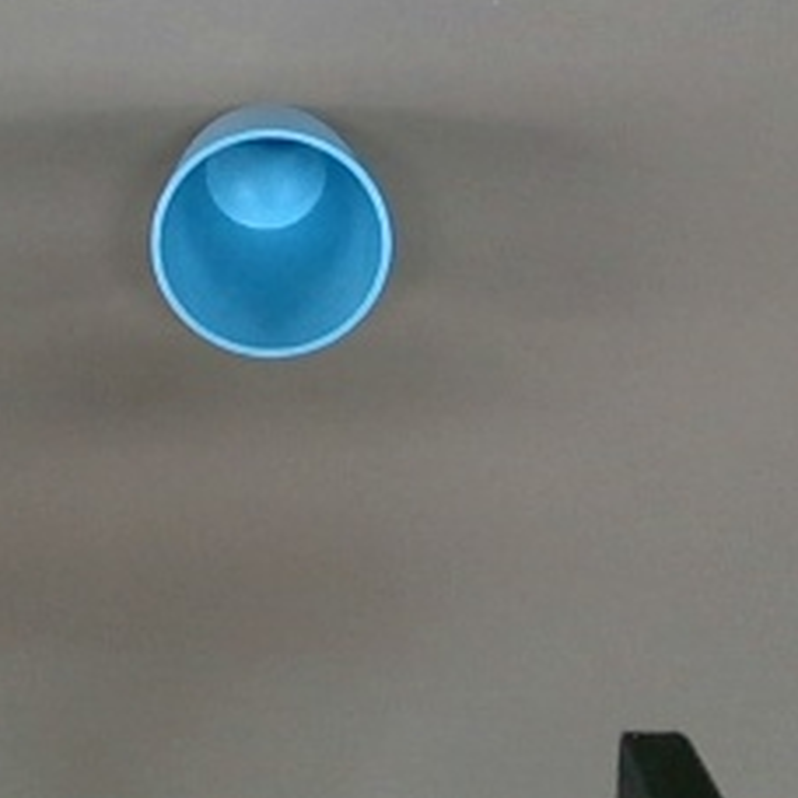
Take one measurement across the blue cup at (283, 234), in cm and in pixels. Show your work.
Actual span ≈ 8.7 cm
Edge pixels: (152, 234), (390, 234)
Span in pixels = 390 - 152 = 238 px
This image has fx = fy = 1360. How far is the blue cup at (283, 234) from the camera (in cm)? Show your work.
Distance from the camera = focal length × actual span / span in pixels = 1360 × 8.7 / 238 = 49.7 cm
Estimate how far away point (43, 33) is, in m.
0.526
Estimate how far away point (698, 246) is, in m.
0.571
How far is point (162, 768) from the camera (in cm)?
63.8
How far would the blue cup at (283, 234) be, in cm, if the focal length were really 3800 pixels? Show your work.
Distance from the camera = focal length × actual span / span in pixels = 3800 × 8.7 / 238 = 138.9 cm
